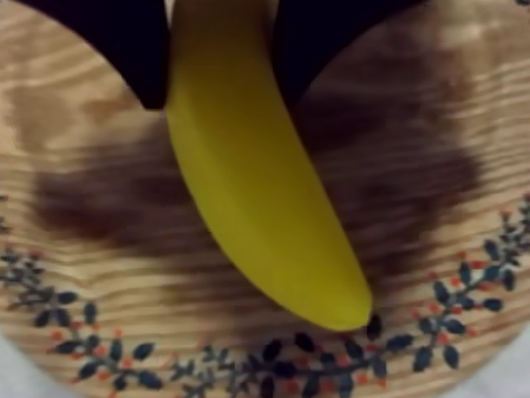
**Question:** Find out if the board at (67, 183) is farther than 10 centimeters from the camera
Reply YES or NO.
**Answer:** YES

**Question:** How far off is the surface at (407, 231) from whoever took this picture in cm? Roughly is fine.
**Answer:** 15

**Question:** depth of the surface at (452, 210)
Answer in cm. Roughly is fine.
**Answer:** 15

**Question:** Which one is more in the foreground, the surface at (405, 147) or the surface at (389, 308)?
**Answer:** surface at (389, 308)

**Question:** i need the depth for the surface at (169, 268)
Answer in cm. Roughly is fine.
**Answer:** 15

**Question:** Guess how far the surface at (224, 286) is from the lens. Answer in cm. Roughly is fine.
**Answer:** 15

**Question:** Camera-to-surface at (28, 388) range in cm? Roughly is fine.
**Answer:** 14

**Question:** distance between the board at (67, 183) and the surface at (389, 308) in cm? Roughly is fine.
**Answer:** 12

